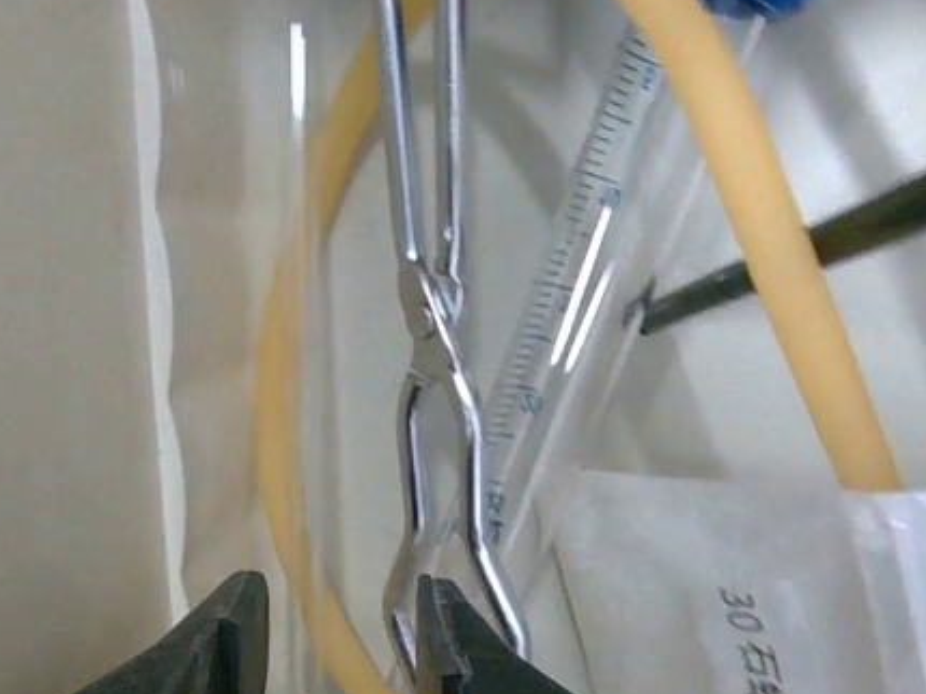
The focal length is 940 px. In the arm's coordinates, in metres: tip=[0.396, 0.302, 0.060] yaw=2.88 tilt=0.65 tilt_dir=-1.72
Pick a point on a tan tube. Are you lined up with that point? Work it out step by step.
Tan tube: pixel (707, 104)
Spot straight below the gripper: (370, 521)
Offset right in the picture ≈ 0.045 m
Offset up in the picture ≈ 0.069 m
Picture right, in the arm's axes = (cos(yaw), sin(yaw)) = (cos(2.88), sin(2.88)) = (-0.966, 0.259)
Picture up, in the arm's axes = (-sin(yaw), cos(yaw)) = (-0.259, -0.966)
Move = offset right * picture right + offset up * picture up = 0.045 * (-0.966, 0.259) + 0.069 * (-0.259, -0.966) = (-0.061, -0.055) m
Target = tip + move = (0.396, 0.302) + (-0.061, -0.055) = (0.335, 0.247) m
Distance to move = sqrt((-0.061)^2 + (-0.055)^2) = 0.082 m
Lined up (within 0.02 m)? 0.082 >= 0.02, so no
